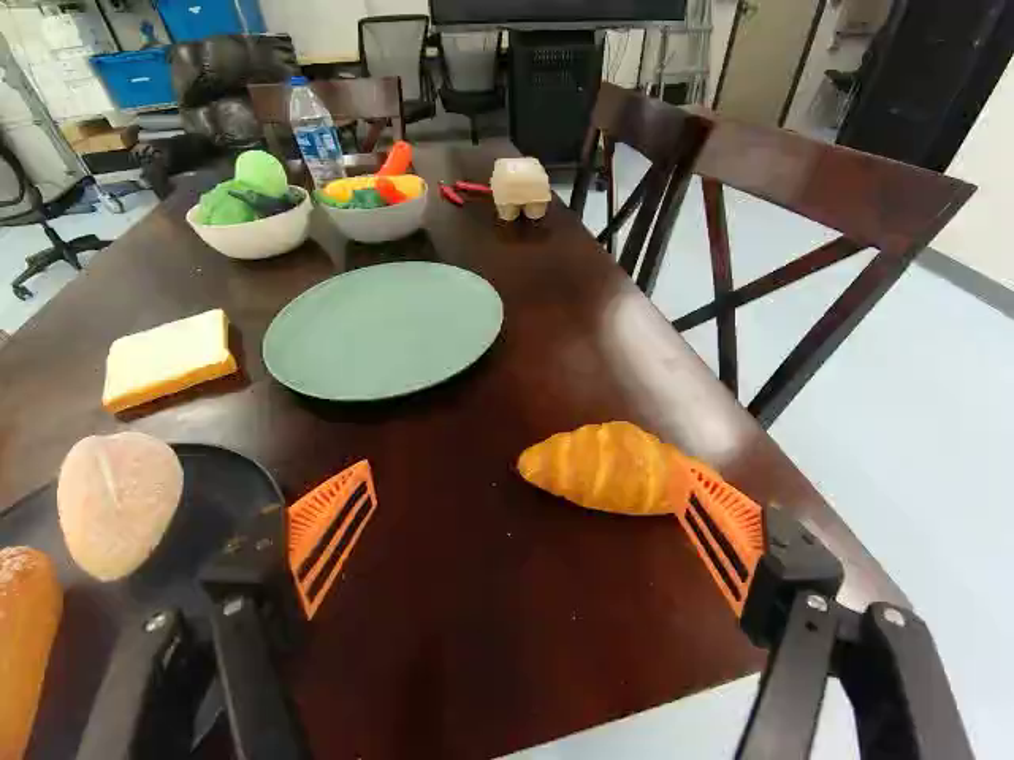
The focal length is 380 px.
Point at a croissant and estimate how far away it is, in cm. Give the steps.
Location: (607, 467)
Opposite edges: (521, 453), (670, 474)
Size in pixels = sqrt((670 - 521)**2 + (474 - 453)**2) = 150 px
Physical size ~ 10.3 cm
Depth = focal length * physical size / size in pixels = 380 * 10.3 / 150 = 26.1 cm
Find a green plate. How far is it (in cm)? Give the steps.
Location: (382, 331)
Opposite edges: (264, 351), (502, 311)
Size in pixels = sqrt((502 - 264)**2 + (351 - 311)**2) = 241 px
Physical size ~ 25.0 cm
Depth = focal length * physical size / size in pixels = 380 * 25.0 / 241 = 39.4 cm
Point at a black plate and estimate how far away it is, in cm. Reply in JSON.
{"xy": [227, 486], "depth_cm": 28.3}
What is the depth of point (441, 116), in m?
3.351
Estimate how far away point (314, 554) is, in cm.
12.9
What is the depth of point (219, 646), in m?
0.094
